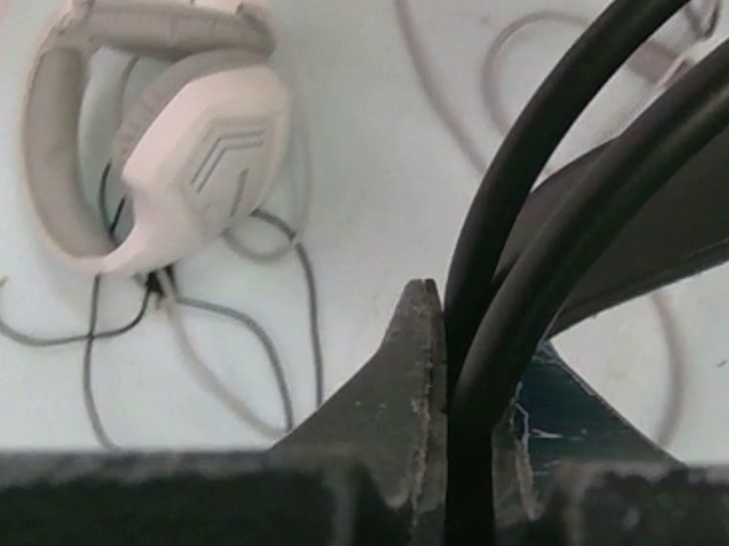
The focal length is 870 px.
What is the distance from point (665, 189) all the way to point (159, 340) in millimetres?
507

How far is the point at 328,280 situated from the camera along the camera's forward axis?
522 millimetres

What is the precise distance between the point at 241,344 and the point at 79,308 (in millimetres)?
135

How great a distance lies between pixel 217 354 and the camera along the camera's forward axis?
21.81 inches

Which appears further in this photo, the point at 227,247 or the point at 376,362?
the point at 227,247

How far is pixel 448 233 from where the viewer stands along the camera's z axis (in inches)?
19.15

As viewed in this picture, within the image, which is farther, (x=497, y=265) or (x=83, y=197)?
(x=83, y=197)

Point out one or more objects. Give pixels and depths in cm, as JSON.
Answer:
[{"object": "white-grey headphones", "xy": [157, 143], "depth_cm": 46.8}]

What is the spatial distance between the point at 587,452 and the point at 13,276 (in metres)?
0.625

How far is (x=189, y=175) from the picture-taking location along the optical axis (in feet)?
1.561

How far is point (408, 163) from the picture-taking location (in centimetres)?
50.4

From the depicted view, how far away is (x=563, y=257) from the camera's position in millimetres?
89

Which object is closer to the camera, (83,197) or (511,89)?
(511,89)

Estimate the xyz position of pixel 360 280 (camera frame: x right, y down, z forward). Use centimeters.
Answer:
(0.0, 0.3, 51.1)

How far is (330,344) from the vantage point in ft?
1.696

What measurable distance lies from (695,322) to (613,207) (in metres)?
0.361

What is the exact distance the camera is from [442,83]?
1.634 feet

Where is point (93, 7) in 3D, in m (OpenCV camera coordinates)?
(-0.153, -0.153, 0.506)
